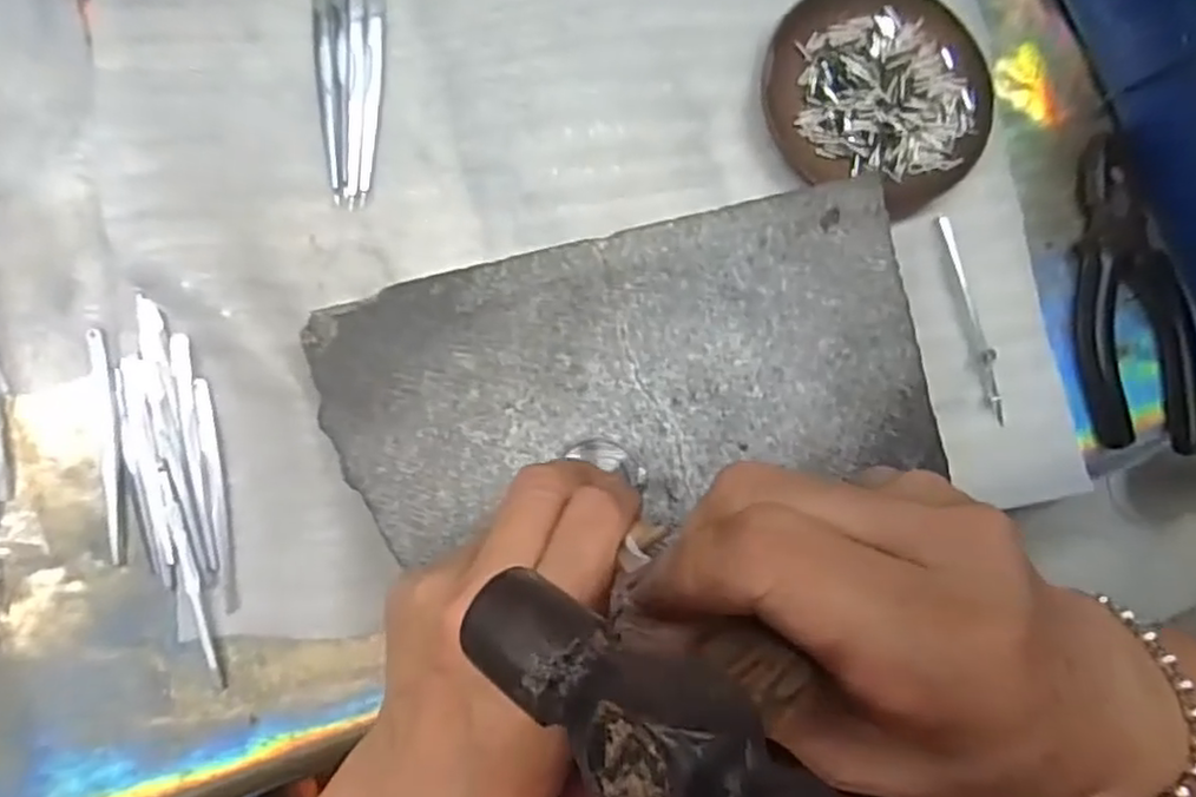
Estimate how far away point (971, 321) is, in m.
0.38
